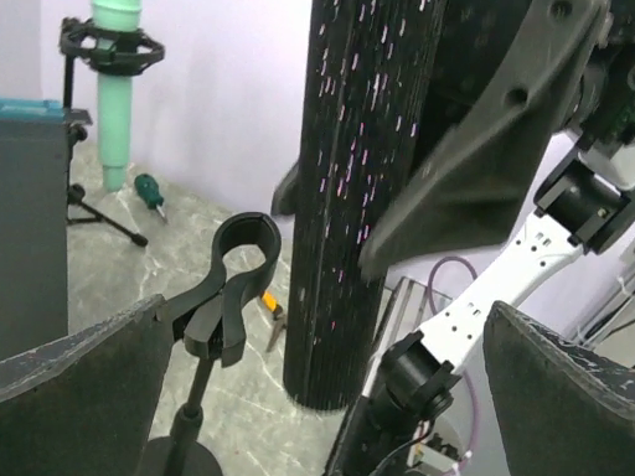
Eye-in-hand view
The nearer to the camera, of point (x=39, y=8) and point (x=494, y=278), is point (x=494, y=278).
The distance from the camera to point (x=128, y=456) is 12.0 cm.
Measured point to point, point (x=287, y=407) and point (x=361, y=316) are 48.3 cm apart.
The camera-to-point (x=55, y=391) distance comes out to 9.1 cm.
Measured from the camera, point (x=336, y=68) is 15.7 cm away.
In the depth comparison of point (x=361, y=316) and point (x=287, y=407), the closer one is point (x=361, y=316).
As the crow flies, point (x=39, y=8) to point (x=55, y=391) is 96.3 cm.
